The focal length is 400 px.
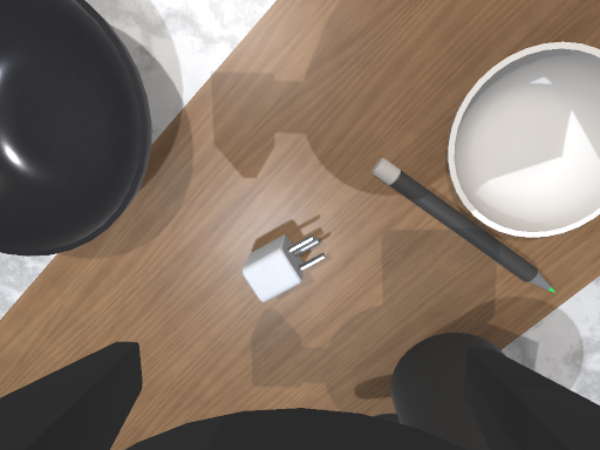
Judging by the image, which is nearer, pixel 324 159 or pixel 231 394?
pixel 324 159

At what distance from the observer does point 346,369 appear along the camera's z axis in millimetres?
272

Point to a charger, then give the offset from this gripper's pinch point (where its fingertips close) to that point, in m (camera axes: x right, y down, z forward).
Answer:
[278,266], offset (-0.013, -0.020, 0.099)

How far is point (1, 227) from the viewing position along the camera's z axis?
22.0 cm

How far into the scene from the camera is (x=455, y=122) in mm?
198

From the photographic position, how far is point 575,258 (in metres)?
0.245

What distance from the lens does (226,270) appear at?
25.7cm

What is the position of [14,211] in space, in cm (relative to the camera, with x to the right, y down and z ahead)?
(-16.5, -0.8, 22.9)

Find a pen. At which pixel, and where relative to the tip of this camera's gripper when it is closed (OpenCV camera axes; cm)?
(458,223), offset (9.2, -4.4, 11.1)

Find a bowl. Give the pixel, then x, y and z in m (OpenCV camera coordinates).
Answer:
[531, 142], at (0.131, -0.047, 0.224)

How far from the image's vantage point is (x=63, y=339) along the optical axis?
10.85 inches

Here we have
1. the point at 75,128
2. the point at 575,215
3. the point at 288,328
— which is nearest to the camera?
the point at 575,215

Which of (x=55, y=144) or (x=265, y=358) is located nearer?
(x=55, y=144)

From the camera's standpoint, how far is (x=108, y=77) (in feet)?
0.732

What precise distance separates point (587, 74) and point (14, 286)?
0.364 m

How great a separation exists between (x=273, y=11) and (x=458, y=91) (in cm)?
11.2

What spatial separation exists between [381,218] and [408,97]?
7.2 centimetres

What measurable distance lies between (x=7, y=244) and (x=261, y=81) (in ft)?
0.537

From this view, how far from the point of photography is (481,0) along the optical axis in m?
0.211

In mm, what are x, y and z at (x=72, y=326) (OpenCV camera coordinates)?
(-157, 70, 273)
